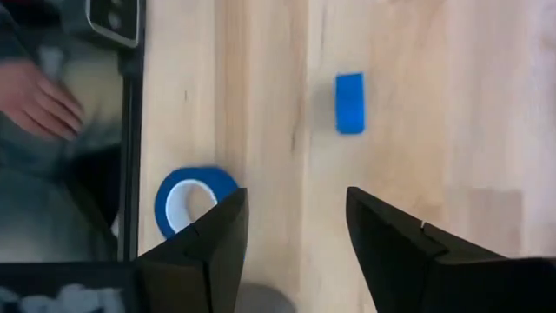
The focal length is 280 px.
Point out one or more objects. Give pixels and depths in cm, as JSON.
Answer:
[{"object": "blue tape", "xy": [193, 199], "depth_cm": 22.4}]

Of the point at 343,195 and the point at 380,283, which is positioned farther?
the point at 343,195

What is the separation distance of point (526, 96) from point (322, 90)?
0.12 meters

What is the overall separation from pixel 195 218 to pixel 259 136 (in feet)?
0.27

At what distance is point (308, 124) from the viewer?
20.0 centimetres

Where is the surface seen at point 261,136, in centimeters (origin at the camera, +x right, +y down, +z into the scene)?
(-1.2, -1.4, 20.9)

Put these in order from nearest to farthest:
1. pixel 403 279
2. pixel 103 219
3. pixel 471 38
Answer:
1. pixel 403 279
2. pixel 471 38
3. pixel 103 219

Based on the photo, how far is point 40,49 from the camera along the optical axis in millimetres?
276

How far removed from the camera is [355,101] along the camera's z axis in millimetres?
175

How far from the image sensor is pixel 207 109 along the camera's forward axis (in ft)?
0.73

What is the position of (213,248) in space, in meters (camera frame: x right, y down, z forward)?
(-0.014, 0.021, 0.063)

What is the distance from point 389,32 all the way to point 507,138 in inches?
3.83

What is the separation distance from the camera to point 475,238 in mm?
171

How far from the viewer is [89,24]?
189 mm

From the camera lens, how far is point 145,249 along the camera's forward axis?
0.23 m

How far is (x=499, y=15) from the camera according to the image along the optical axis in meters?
0.17

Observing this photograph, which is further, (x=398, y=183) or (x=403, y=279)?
(x=398, y=183)

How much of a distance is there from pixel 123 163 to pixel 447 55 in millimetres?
258
